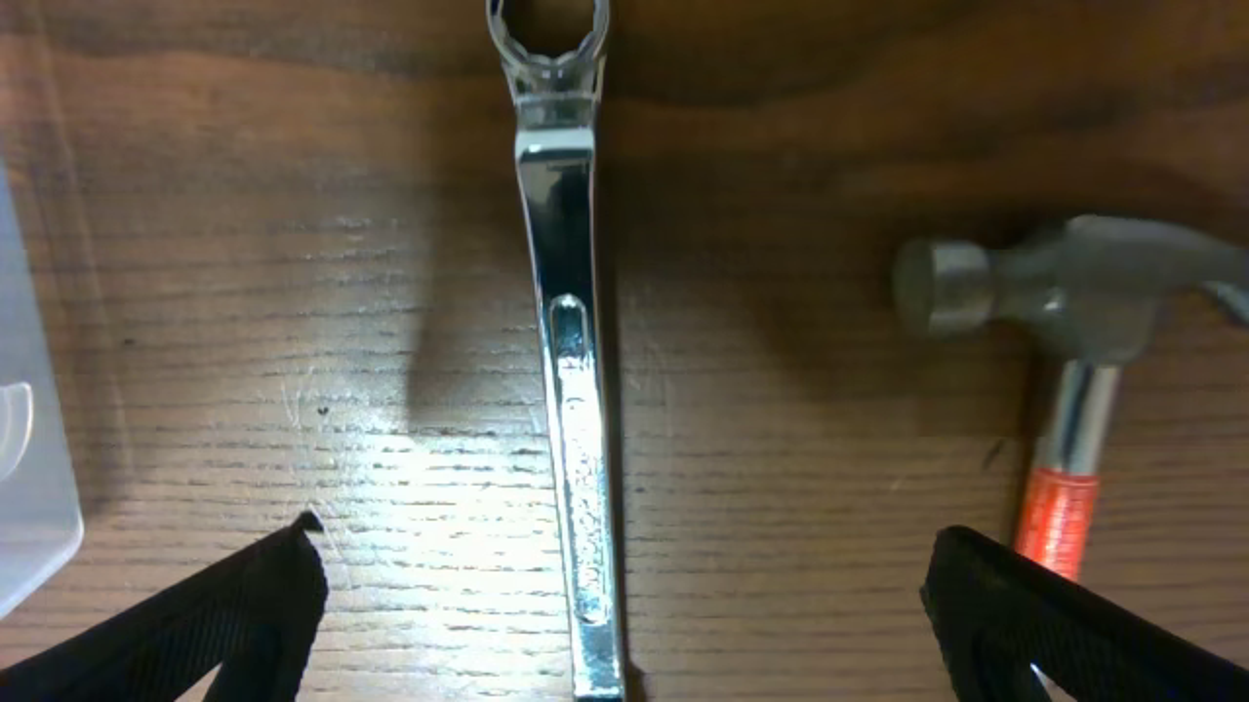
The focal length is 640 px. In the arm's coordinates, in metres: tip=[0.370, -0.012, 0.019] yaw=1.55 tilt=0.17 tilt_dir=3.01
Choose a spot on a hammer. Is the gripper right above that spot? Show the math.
Hammer: pixel (1082, 283)
Where the gripper would land: (616, 506)
Offset right in the picture ≈ 0.070 m
Offset up in the picture ≈ 0.043 m
Picture right, in the arm's axes = (cos(yaw), sin(yaw)) = (cos(1.55), sin(1.55)) = (0.021, 1.000)
Picture up, in the arm's axes = (-sin(yaw), cos(yaw)) = (-1.000, 0.021)
Move = offset right * picture right + offset up * picture up = 0.070 * (0.021, 1.000) + 0.043 * (-1.000, 0.021) = (-0.042, 0.071) m
New position = tip + move = (0.370, -0.012) + (-0.042, 0.071) = (0.328, 0.059) m
Length of the move = sqrt((-0.042)^2 + 0.071^2) = 0.082 m
Lined up (within 0.02 m)? 0.082 >= 0.02, so no
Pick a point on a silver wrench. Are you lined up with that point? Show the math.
Silver wrench: pixel (557, 84)
Where the gripper would land: (616, 506)
Offset right in the picture ≈ -0.009 m
Offset up in the picture ≈ 0.072 m
Picture right, in the arm's axes = (cos(yaw), sin(yaw)) = (cos(1.55), sin(1.55)) = (0.021, 1.000)
Picture up, in the arm's axes = (-sin(yaw), cos(yaw)) = (-1.000, 0.021)
Move = offset right * picture right + offset up * picture up = -0.009 * (0.021, 1.000) + 0.072 * (-1.000, 0.021) = (-0.072, -0.007) m
New position = tip + move = (0.370, -0.012) + (-0.072, -0.007) = (0.298, -0.019) m
Length of the move = sqrt((-0.072)^2 + (-0.007)^2) = 0.072 m
Lined up (within 0.02 m)? 0.072 >= 0.02, so no
